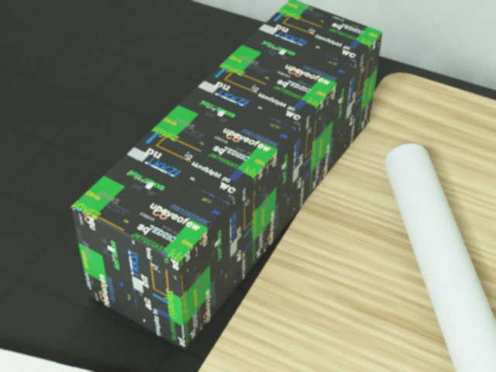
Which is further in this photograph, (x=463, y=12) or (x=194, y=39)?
(x=463, y=12)

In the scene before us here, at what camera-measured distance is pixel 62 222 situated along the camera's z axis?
0.47 metres

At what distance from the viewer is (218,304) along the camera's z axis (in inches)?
16.66

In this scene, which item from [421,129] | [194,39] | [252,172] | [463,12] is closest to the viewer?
[252,172]

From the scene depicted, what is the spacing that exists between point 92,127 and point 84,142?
1.3cm

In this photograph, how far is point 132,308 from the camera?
412 mm

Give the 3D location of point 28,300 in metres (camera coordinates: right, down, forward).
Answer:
(-0.109, 0.057, 0.430)

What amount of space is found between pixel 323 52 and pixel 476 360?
0.586ft

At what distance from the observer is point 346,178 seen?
1.605ft

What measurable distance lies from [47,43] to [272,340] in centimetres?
27.5

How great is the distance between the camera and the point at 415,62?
93.4 centimetres

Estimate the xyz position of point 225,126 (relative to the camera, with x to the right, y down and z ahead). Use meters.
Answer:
(-0.011, -0.029, 0.418)

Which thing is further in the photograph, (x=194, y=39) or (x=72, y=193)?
(x=194, y=39)

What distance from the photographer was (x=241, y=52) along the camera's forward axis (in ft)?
1.50

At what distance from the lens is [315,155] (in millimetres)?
459

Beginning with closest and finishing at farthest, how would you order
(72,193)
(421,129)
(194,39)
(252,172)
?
1. (252,172)
2. (72,193)
3. (421,129)
4. (194,39)

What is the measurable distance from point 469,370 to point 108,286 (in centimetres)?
17.0

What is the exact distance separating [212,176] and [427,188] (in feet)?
0.40

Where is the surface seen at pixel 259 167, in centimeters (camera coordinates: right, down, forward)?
(0.5, -0.9, 39.9)

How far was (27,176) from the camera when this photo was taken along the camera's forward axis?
48.9 cm

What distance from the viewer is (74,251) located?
451mm

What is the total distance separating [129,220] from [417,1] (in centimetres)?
59.0

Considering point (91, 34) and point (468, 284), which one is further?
point (91, 34)
